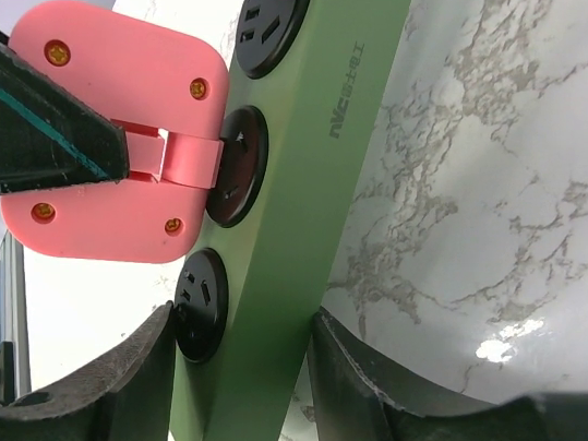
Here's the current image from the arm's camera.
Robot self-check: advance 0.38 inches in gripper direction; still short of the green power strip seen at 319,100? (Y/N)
Y
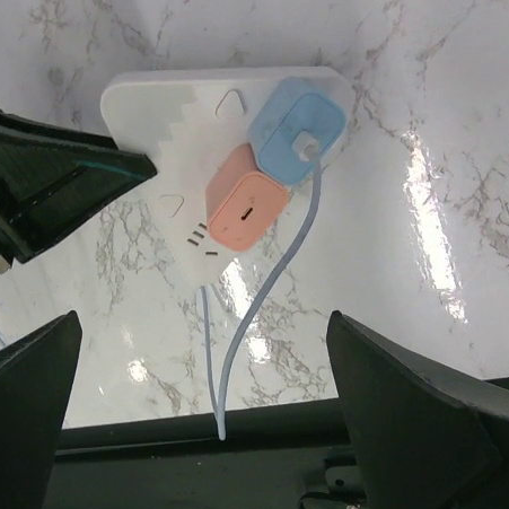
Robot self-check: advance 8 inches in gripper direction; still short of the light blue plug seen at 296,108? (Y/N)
N
